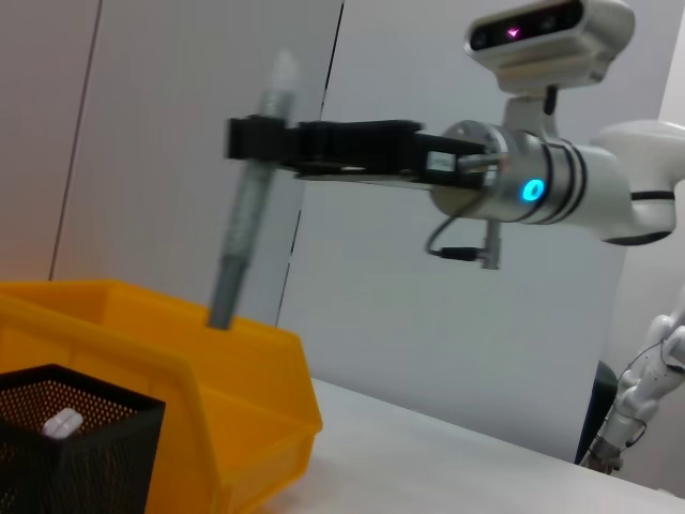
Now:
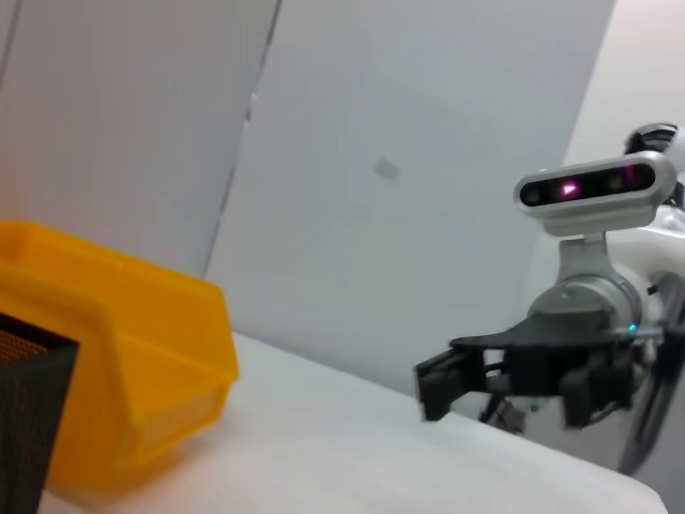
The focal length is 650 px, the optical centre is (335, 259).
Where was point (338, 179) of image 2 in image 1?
[407, 215]
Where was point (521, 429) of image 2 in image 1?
[617, 467]
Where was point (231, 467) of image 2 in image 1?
out of view
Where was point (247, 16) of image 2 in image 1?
[306, 63]
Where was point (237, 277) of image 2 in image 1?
[311, 322]
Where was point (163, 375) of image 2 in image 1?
[246, 428]
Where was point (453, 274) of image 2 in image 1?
[535, 305]
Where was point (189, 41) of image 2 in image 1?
[252, 93]
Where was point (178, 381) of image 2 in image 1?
[262, 434]
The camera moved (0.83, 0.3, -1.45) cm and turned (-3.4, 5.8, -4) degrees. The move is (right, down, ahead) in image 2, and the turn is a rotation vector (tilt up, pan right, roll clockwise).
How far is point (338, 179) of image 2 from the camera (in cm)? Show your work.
In image 1: (407, 215)
Lens distortion: small
Without the rotation = (407, 215) rotated by (3.4, -5.8, 4) degrees = (345, 179)
Disparity in x = 345 - 338 = 7 px, too small to triangulate
Depth by eye ~ 85.3 cm
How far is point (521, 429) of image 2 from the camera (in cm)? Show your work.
In image 1: (617, 467)
Lens distortion: small
Without the rotation = (617, 467) rotated by (3.4, -5.8, 4) degrees = (525, 434)
Disparity in y = 434 - 429 = 5 px, too small to triangulate
Depth by eye ~ 202.3 cm
